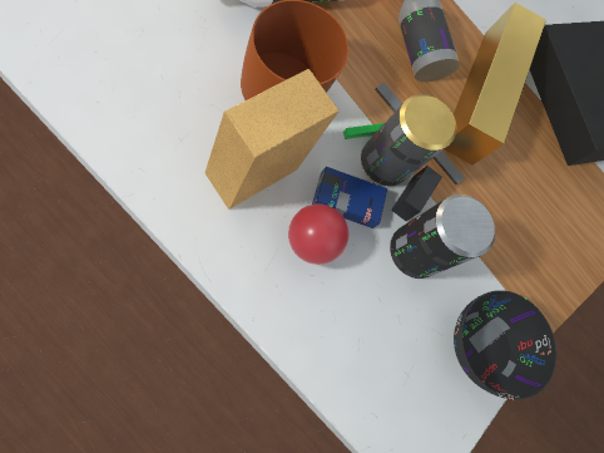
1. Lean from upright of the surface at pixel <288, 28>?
approx. 3 degrees
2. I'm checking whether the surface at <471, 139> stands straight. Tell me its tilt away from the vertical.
approx. 0 degrees
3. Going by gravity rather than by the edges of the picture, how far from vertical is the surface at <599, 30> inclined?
approx. 90 degrees
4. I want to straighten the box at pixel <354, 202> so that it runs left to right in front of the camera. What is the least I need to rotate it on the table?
approx. 15 degrees
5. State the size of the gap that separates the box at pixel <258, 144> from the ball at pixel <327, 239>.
approx. 1.8 inches
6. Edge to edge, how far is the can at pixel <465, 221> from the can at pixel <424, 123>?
approx. 2.0 inches
